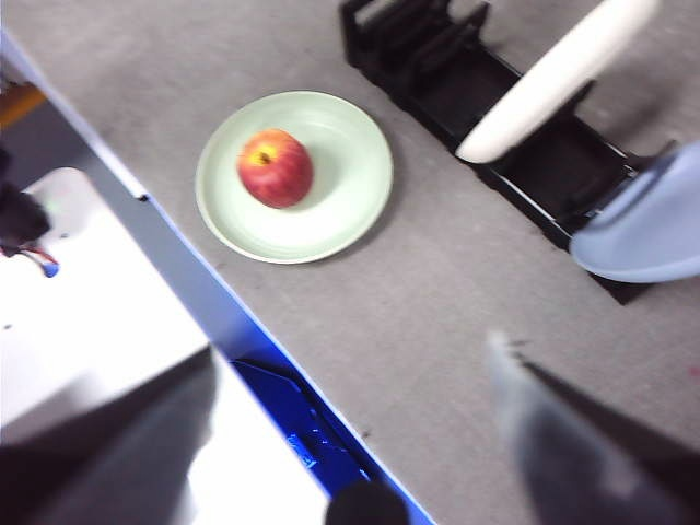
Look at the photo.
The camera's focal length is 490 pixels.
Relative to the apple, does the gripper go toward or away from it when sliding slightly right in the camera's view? away from
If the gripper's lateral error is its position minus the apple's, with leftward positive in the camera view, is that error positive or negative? negative
